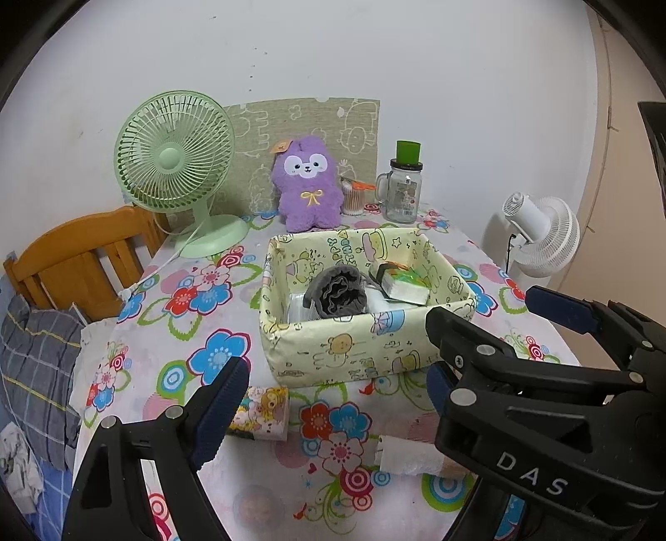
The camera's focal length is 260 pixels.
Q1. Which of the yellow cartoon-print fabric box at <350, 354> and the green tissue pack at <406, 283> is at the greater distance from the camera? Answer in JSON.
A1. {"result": "green tissue pack"}

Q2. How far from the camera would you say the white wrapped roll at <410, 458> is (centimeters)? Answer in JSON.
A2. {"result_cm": 17.7}

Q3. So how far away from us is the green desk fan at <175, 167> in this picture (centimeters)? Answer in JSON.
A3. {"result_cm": 30.3}

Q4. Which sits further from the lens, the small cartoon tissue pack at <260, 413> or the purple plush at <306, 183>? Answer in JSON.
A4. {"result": "purple plush"}

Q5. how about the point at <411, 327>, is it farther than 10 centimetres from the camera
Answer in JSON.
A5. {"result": true}

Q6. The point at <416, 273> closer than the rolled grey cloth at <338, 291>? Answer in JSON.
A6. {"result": false}

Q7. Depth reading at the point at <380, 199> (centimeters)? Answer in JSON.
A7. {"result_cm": 55.7}

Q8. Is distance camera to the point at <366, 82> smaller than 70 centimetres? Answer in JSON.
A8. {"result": true}

